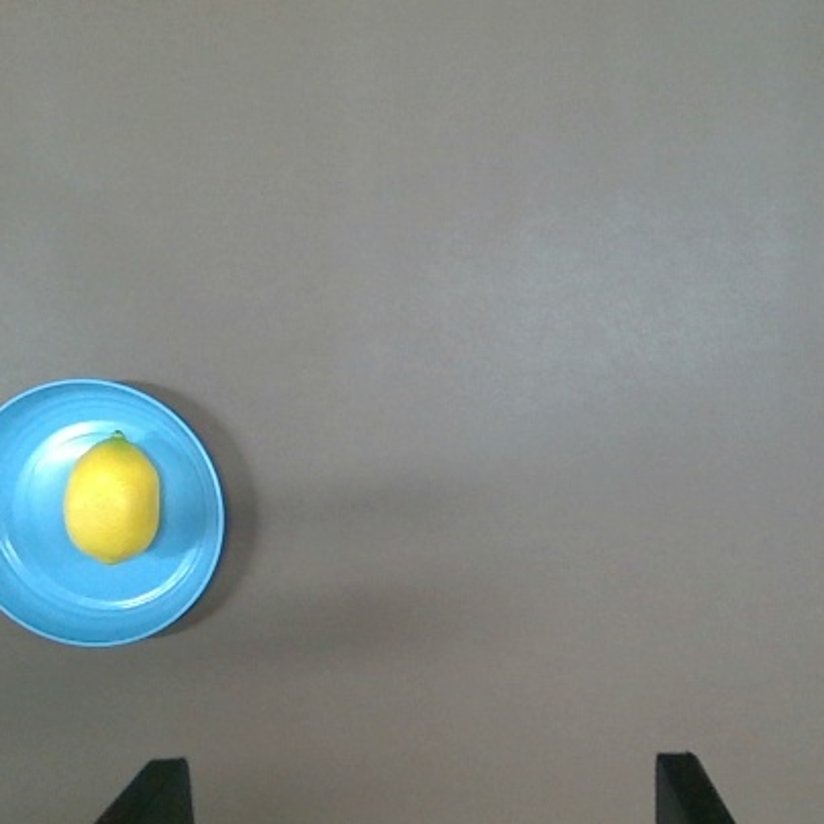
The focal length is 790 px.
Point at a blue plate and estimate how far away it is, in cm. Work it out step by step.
Position in the image: (72, 598)
Edge pixels: (88, 380), (88, 645)
Size in pixels = 645 − 380 = 265 px
Physical size ≈ 19.8 cm
Depth = focal length × physical size / size in pixels = 790 × 19.8 / 265 = 59.0 cm
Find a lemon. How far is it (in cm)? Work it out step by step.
Position in the image: (113, 494)
Edge pixels: (73, 542), (152, 463)
Size in pixels = √((152 − 73)² + (542 − 463)²) = 112 px
Physical size ≈ 7.5 cm
Depth = focal length × physical size / size in pixels = 790 × 7.5 / 112 = 52.9 cm
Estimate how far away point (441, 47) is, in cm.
56.4
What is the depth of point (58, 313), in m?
0.586
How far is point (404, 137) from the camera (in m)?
0.571
